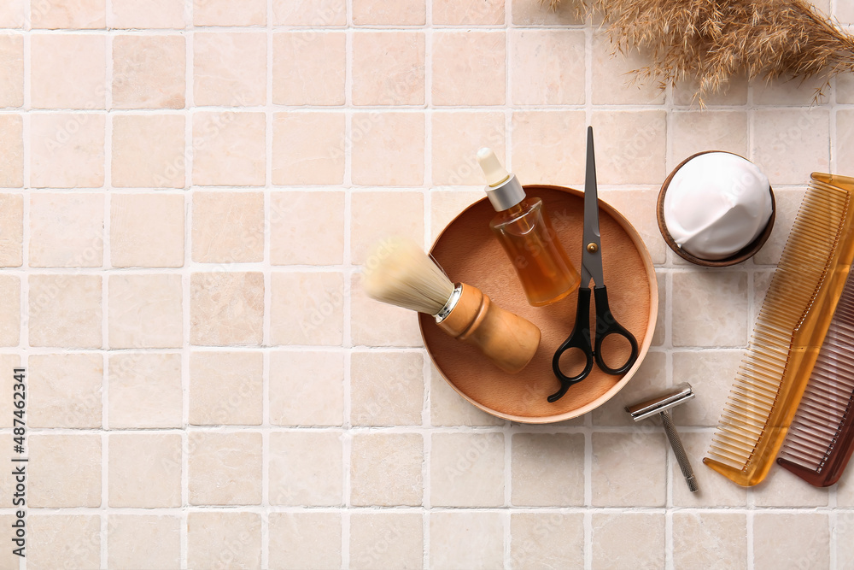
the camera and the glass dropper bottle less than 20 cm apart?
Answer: no
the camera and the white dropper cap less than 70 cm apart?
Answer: yes
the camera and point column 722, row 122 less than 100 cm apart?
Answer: yes
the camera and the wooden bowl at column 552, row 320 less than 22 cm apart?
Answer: no
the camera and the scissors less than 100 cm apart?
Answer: yes
